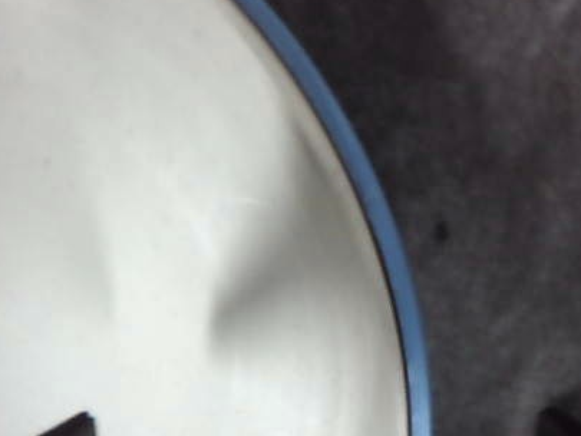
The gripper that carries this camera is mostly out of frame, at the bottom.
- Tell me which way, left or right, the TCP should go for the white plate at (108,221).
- Left
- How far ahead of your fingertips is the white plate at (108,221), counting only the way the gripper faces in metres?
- Approx. 0.038 m
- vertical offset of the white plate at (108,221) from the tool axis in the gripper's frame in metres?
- Up: 0.030 m
